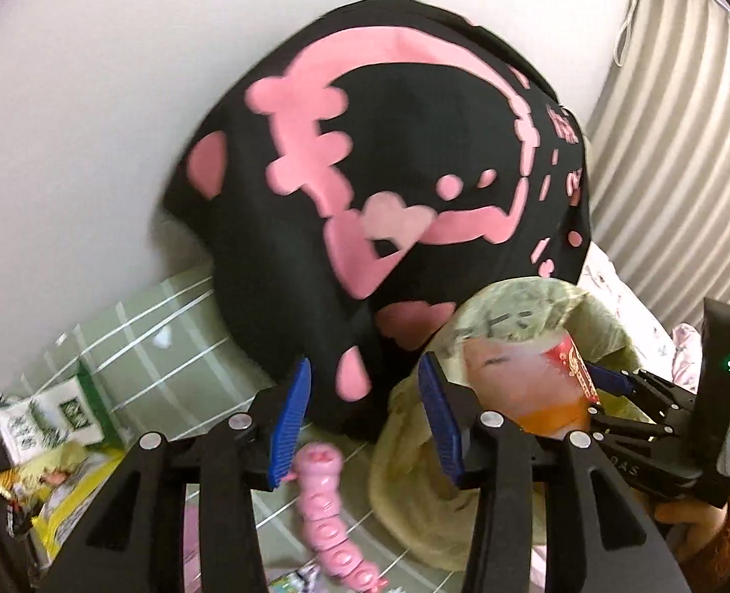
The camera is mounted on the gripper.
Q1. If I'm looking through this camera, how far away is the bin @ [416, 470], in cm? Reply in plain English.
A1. The bin @ [416, 470] sits about 18.9 centimetres away.

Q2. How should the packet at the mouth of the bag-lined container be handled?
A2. Grip it gently by its edge

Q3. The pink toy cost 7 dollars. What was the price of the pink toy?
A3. 7 dollars

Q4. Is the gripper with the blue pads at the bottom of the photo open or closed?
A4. The gripper is open.

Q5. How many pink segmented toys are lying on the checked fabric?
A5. One

